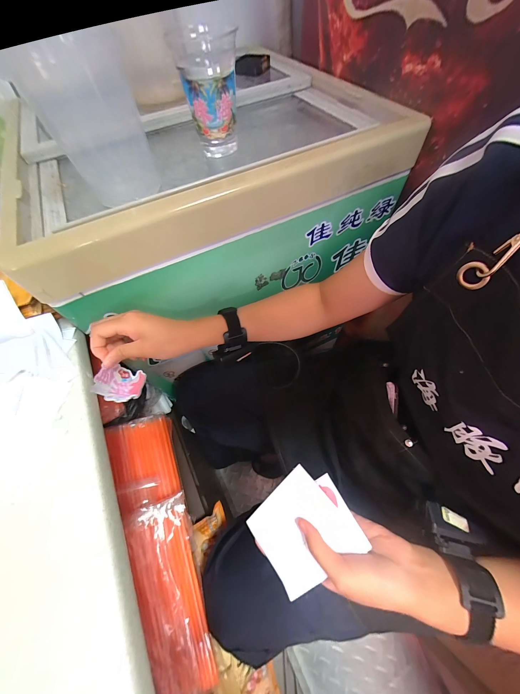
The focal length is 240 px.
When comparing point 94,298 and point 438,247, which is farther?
point 94,298

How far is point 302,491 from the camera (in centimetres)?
29.0

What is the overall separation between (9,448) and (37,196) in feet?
1.095

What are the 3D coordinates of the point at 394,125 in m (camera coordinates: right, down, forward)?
(0.194, -0.317, 0.342)

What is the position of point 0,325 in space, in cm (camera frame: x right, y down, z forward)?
(-33.3, -2.8, 30.6)

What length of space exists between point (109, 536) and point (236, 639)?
307 mm

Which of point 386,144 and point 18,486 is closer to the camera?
point 18,486

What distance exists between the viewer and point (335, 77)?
1.466 ft

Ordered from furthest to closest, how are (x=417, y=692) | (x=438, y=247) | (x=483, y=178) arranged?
(x=417, y=692)
(x=438, y=247)
(x=483, y=178)

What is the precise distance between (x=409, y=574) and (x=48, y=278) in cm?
47.8

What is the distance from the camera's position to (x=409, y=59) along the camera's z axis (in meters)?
0.339

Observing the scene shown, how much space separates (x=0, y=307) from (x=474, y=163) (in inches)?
20.42

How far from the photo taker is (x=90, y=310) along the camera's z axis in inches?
12.69

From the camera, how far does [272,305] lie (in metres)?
0.367

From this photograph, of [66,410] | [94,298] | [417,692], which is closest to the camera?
[66,410]

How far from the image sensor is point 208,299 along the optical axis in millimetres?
412

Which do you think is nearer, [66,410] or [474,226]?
[474,226]

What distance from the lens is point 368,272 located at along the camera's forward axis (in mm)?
302

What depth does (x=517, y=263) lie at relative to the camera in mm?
170

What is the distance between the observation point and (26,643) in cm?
18.9

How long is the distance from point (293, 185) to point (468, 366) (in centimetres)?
28.6

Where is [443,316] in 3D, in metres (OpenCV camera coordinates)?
(0.169, -0.028, 0.220)

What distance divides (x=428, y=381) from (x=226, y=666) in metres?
0.521
